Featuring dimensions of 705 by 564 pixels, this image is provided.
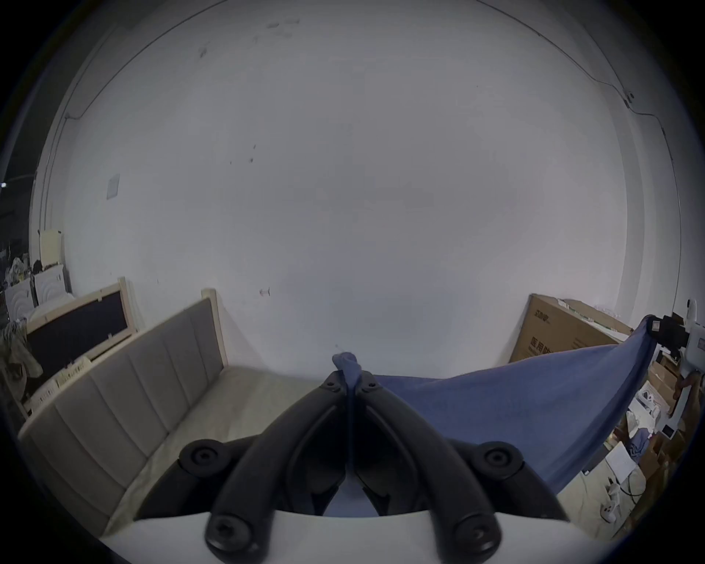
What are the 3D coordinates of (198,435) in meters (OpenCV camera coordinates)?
(-0.538, 0.531, 0.460)

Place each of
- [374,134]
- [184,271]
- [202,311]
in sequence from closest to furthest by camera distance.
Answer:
1. [374,134]
2. [202,311]
3. [184,271]

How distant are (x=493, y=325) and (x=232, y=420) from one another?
1.192 metres

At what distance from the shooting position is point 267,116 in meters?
0.640

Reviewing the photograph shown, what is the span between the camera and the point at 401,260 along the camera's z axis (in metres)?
0.783

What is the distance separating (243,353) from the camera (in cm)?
91.0

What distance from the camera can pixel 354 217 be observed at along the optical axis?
2.456 feet

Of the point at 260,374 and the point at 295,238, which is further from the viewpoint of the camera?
the point at 260,374

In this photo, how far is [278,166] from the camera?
2.302ft

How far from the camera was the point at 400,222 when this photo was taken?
748mm

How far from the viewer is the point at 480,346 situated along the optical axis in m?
0.873

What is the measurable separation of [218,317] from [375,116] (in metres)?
1.112

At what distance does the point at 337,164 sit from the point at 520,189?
81.1 cm

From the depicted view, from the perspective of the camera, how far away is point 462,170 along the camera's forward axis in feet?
2.231

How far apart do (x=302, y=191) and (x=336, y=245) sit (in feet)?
0.815

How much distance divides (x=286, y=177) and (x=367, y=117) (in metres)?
0.396

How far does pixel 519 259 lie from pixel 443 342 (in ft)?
1.743

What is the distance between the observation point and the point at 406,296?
32.23 inches

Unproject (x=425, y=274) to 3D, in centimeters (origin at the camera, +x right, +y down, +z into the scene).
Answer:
(28.7, -3.4, 79.4)

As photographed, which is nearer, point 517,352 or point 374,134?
point 374,134

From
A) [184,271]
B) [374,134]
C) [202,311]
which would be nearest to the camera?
[374,134]

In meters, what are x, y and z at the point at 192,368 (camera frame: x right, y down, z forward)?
(-0.638, 0.341, 0.627)

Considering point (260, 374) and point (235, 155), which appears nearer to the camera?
point (235, 155)
